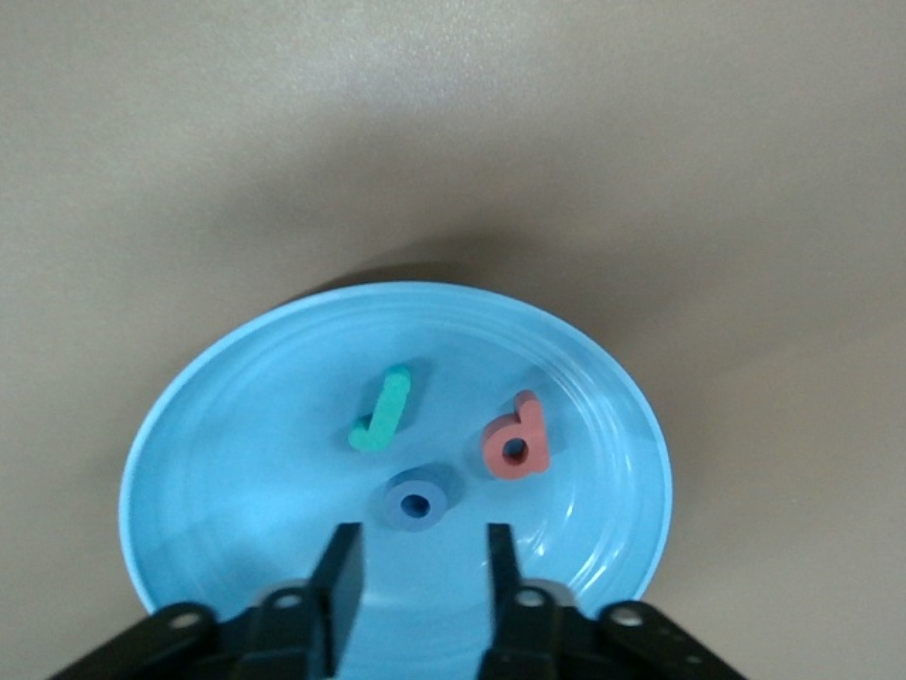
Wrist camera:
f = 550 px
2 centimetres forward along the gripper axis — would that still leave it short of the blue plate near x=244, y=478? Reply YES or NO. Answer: YES
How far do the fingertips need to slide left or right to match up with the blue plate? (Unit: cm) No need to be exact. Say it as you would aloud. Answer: left seven centimetres
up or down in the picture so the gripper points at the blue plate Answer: up
